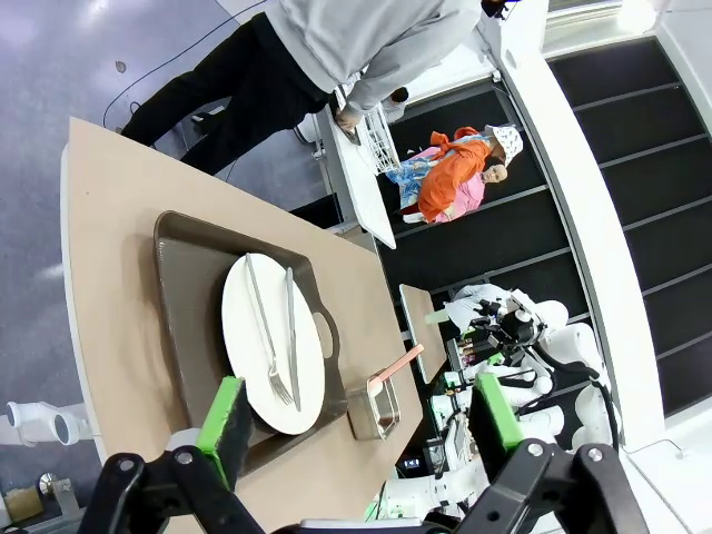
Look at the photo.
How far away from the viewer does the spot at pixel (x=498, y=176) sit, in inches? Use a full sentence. Measured from the camera, the spot at pixel (x=498, y=176) is 113 in away.
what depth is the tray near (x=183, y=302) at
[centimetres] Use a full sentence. Looking through the camera, the tray near (x=183, y=302) is about 41 cm away.
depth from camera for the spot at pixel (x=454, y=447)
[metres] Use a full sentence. The depth of the spot at pixel (x=454, y=447) is 2.28 m.
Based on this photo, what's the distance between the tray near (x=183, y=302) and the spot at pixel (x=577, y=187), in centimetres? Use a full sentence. In the real scene, the tray near (x=183, y=302) and the spot at pixel (x=577, y=187) are separated by 475 cm, point to point.
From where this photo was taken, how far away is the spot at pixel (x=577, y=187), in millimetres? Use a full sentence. The range from the camera to the spot at pixel (x=577, y=187) is 4130 mm.
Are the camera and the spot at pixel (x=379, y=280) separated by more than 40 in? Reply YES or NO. YES
